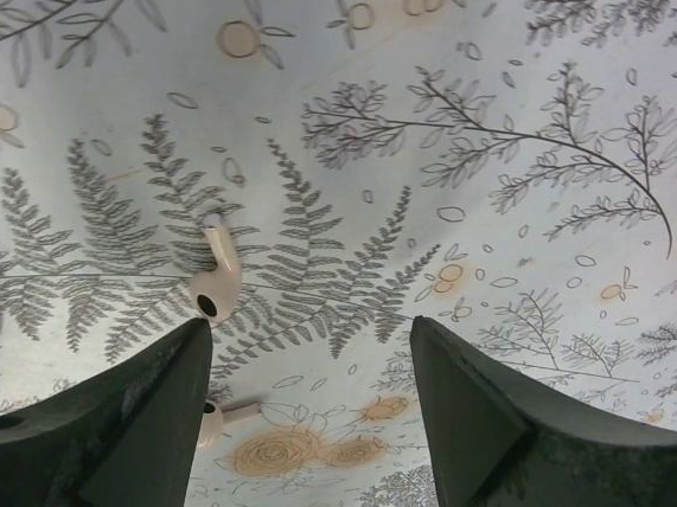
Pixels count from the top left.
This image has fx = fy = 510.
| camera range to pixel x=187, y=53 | 4.4 inches. |
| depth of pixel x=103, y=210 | 5.2 inches. |
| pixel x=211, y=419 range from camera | 7.5 inches. |
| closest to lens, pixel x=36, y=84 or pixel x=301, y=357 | Pixel x=36, y=84. |
